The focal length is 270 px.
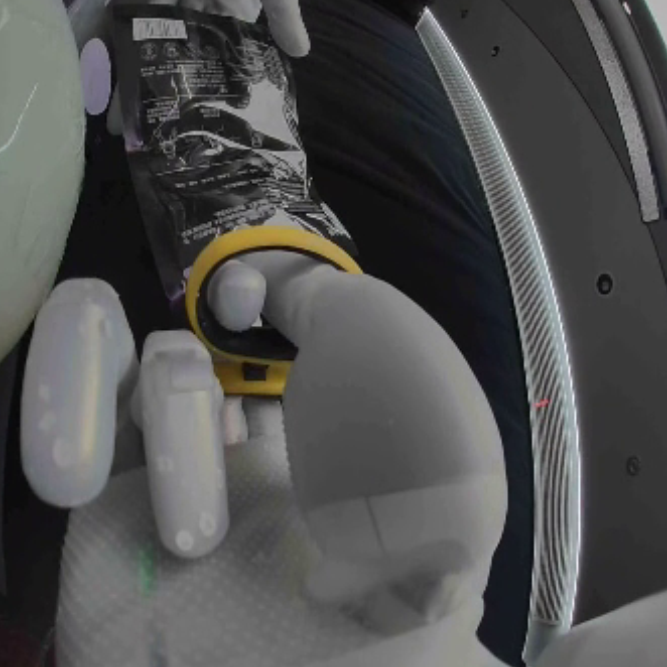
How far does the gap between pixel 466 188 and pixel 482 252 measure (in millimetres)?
342

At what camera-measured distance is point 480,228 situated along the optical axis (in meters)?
1.368

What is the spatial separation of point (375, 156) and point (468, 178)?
783mm

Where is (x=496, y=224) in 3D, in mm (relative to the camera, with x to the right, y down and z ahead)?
(993, -494, 1447)

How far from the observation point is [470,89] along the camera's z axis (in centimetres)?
154.3

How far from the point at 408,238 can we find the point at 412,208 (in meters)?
0.148

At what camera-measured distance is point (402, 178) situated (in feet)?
3.634

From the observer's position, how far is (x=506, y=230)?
1391 millimetres

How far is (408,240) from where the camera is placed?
101.9 cm

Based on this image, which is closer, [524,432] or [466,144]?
[524,432]

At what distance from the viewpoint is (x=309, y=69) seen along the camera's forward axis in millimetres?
1023

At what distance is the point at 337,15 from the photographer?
1367mm

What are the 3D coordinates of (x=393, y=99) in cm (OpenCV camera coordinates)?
(37.2, -102.7, 129.5)

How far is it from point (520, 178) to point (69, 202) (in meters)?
1.820

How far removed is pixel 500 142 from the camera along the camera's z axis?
4.531ft

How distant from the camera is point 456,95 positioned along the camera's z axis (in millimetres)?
1656

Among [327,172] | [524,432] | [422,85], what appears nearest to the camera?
[327,172]

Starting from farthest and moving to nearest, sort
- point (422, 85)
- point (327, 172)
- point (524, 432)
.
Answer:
point (422, 85), point (524, 432), point (327, 172)

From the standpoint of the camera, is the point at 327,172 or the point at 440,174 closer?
the point at 327,172

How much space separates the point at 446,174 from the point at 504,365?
0.841 metres

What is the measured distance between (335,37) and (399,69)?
0.495m

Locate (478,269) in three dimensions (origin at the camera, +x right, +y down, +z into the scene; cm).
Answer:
(72.3, -24.0, 125.1)
